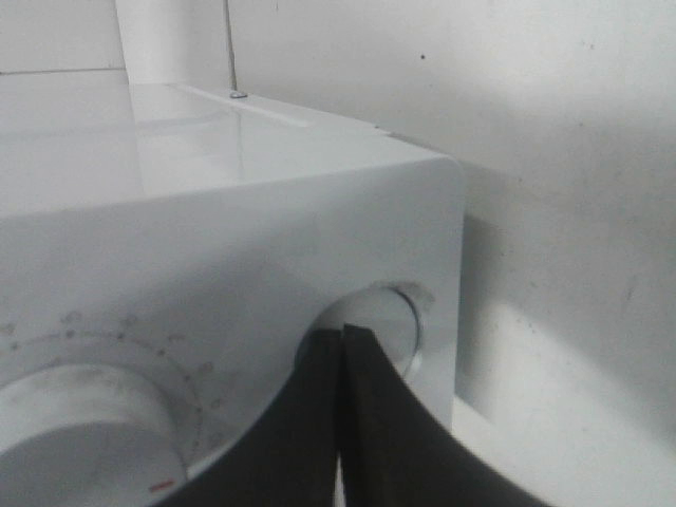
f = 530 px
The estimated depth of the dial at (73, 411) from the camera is 0.088 m.
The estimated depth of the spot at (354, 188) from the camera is 0.117 m.
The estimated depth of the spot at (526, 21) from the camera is 0.122 m.
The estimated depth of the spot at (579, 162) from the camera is 0.116 m.
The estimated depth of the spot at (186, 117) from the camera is 0.204 m.
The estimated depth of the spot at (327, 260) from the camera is 0.118 m.
